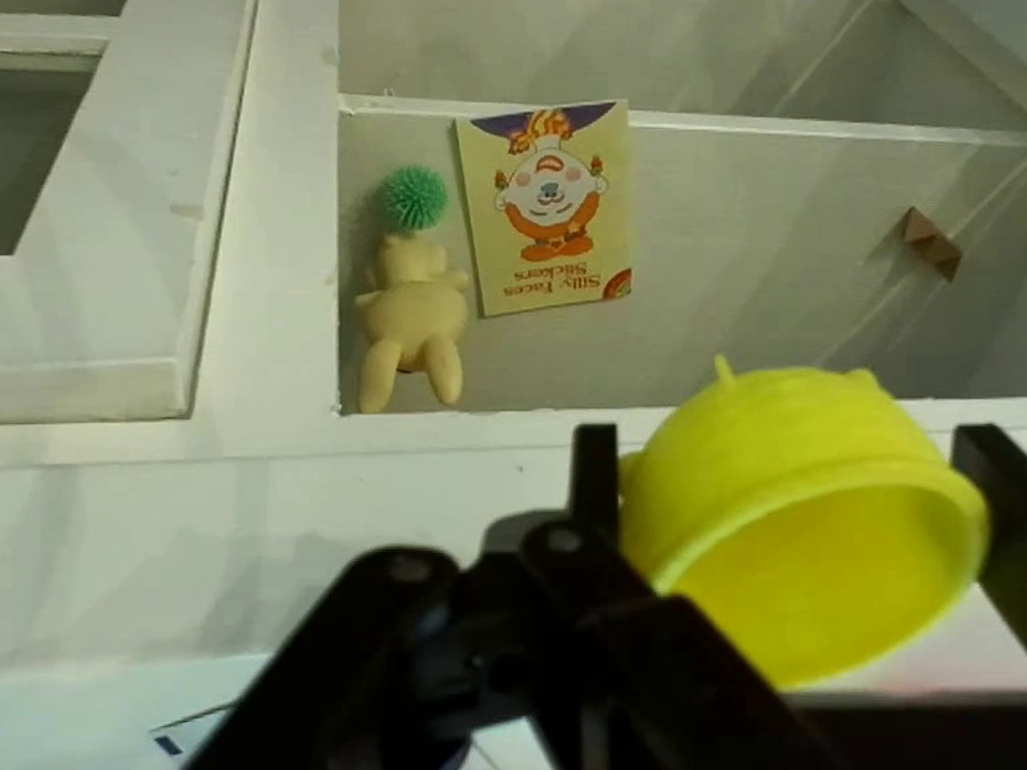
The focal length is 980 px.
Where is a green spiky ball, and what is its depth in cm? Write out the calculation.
Position in the image: (410, 192)
Opposite edges: (382, 204), (446, 191)
Size in the image = sqrt((446 - 382)**2 + (204 - 191)**2) = 65 px
Physical size ~ 3.8 cm
Distance = focal length * physical size / size in the image = 980 * 3.8 / 65 = 57.3 cm
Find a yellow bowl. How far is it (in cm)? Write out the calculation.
Position in the image: (805, 577)
Opposite edges: (682, 406), (920, 631)
Size in the image = sqrt((920 - 682)**2 + (631 - 406)**2) = 328 px
Physical size ~ 5.6 cm
Distance = focal length * physical size / size in the image = 980 * 5.6 / 328 = 16.7 cm
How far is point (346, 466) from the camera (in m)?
0.270
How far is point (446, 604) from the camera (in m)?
0.114
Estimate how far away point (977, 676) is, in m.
0.308
